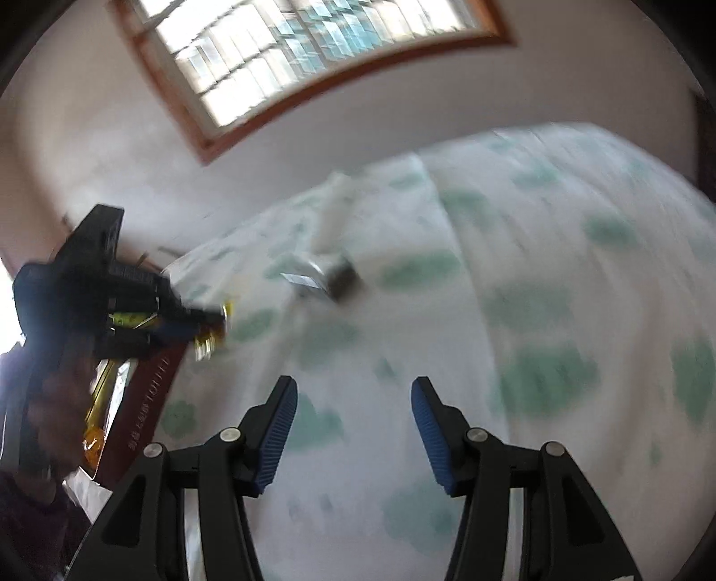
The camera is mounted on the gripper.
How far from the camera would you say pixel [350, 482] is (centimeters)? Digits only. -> 12.7
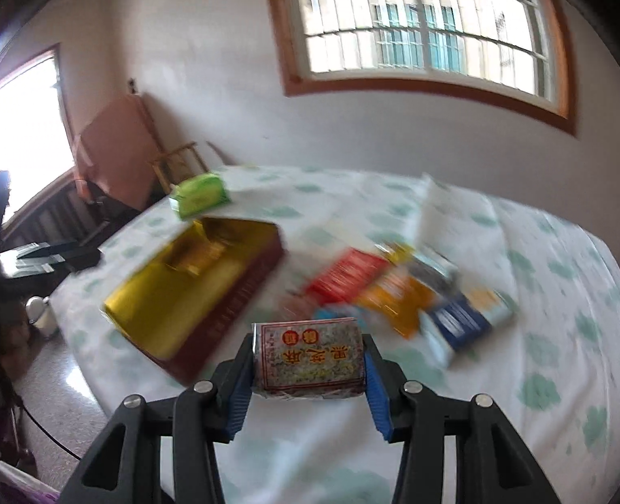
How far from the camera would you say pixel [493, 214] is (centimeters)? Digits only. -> 39.5
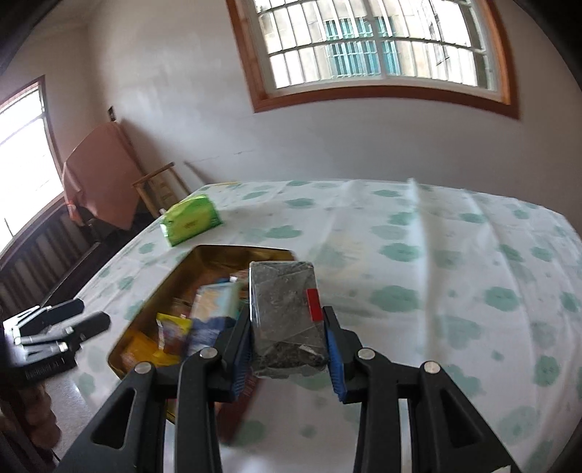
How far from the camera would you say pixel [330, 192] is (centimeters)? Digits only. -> 51.5
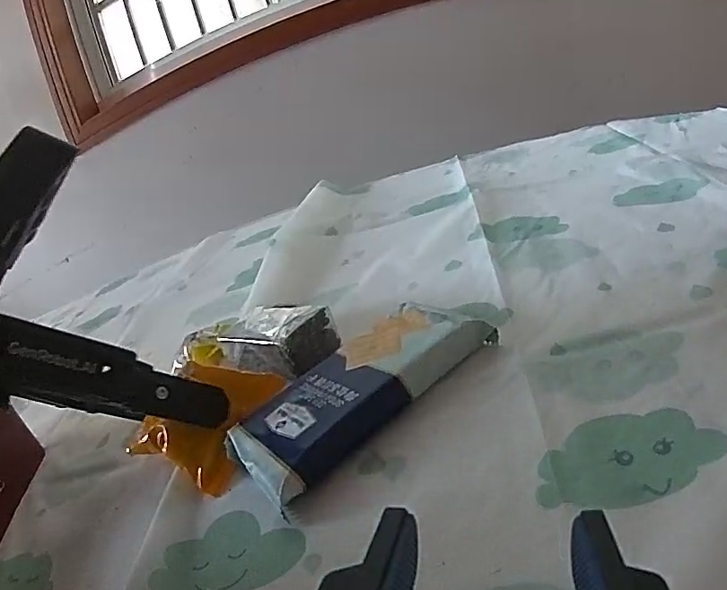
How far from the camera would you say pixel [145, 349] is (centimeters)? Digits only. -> 42.6
